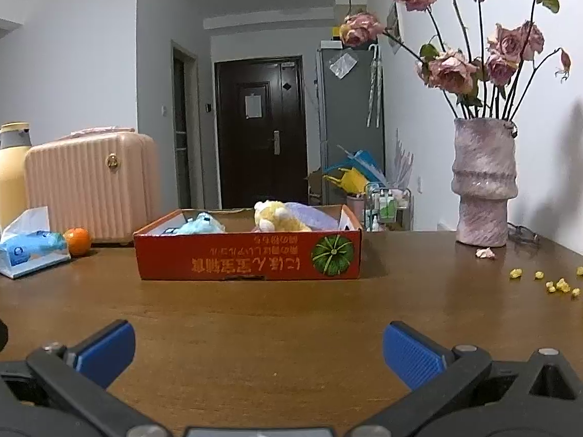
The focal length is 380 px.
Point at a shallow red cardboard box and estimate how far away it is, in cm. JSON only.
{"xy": [238, 253], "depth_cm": 53.2}
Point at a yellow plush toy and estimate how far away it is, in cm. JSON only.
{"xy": [272, 216], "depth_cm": 55.4}
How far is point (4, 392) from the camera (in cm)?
6.1
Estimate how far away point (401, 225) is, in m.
2.200
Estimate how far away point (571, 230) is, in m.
0.585
